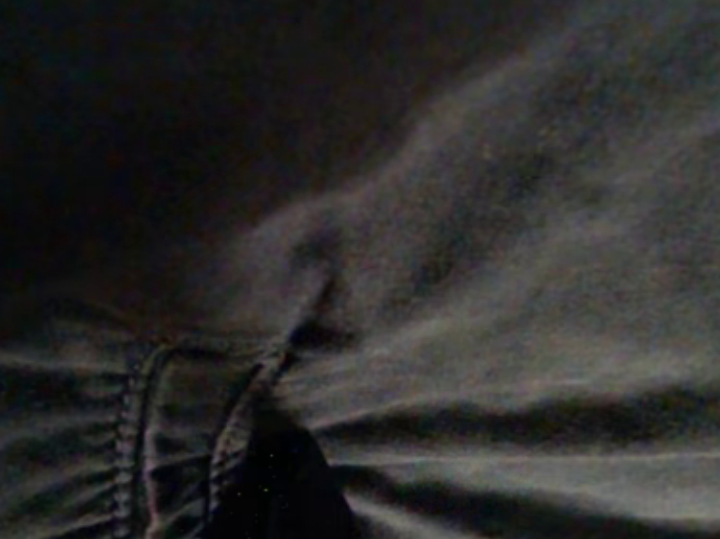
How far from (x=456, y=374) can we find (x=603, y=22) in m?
0.06

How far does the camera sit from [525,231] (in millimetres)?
96

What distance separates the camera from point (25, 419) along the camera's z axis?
0.08m

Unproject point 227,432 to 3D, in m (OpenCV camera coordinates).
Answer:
(-0.020, 0.025, 0.093)

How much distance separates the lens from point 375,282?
91mm

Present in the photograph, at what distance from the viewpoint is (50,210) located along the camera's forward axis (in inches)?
2.79

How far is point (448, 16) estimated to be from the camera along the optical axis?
0.260 feet

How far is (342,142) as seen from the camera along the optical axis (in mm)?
82

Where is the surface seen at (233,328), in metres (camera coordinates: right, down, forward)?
(-0.018, 0.008, 0.088)

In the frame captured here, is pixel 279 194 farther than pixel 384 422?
No

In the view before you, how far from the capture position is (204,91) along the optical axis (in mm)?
71

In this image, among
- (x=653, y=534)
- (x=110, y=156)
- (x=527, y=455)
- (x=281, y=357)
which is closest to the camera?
(x=110, y=156)

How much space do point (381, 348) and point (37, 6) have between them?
0.214 ft

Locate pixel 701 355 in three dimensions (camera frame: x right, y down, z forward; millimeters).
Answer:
(64, 16, 125)

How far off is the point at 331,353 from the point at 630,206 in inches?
2.07

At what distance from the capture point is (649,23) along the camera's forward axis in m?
0.09

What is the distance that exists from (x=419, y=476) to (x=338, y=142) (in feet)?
0.21

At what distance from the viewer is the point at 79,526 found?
9.2 cm

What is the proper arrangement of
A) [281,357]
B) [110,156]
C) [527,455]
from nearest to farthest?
1. [110,156]
2. [281,357]
3. [527,455]

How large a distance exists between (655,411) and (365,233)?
2.96 inches

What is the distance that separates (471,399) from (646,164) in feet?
0.15

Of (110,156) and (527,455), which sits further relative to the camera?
(527,455)

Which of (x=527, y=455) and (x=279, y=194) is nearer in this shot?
(x=279, y=194)
